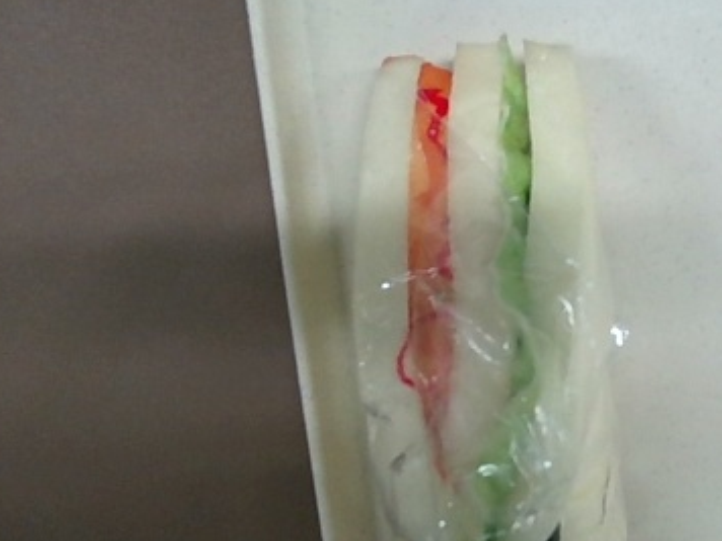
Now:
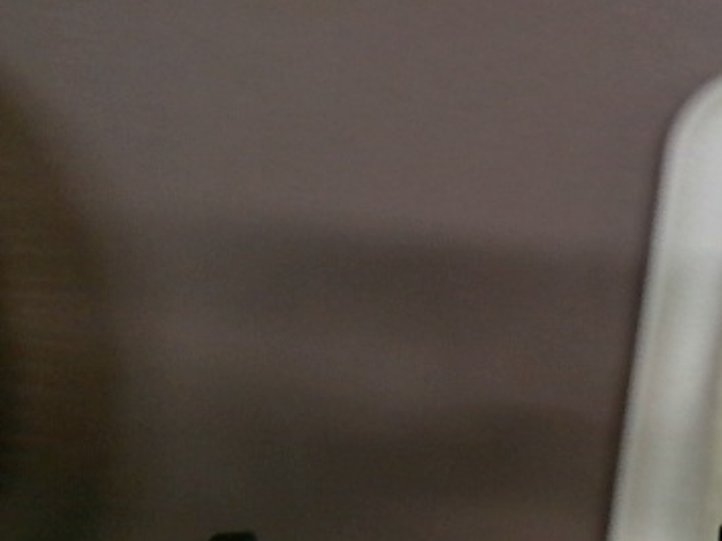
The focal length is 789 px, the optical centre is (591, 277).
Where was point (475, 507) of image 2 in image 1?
[137, 501]
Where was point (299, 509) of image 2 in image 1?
out of view
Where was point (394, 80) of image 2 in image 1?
out of view
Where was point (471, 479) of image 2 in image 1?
[119, 464]
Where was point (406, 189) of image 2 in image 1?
out of view
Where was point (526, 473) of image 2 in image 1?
[191, 437]
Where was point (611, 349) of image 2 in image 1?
[255, 241]
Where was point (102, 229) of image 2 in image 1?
out of view
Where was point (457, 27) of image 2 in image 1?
out of view
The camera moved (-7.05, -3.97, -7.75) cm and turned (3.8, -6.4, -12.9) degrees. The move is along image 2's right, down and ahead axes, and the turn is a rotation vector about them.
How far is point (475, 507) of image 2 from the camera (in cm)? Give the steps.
In image 1: (137, 501)
Lens distortion: small
Corrected for the turn = (137, 501) rotated by (-3.8, 6.4, 12.9) degrees = (199, 449)
Disparity in x = 199 − 475 = -276 px
Pixels from centre = 199 − 591 = -392 px
Depth = (focal length × move right − pixels from centre × move ahead) ÷ disparity = (789 × (-7.05) − (-392) × (-7.75)) ÷ (-276) = (-5562.45 − 3038) ÷ (-276) = -8600.45 ÷ (-276) = 31.2 cm
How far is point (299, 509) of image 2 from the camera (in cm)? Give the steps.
In image 1: out of view, so can't triangulate
Depth ≈ 31.6 cm
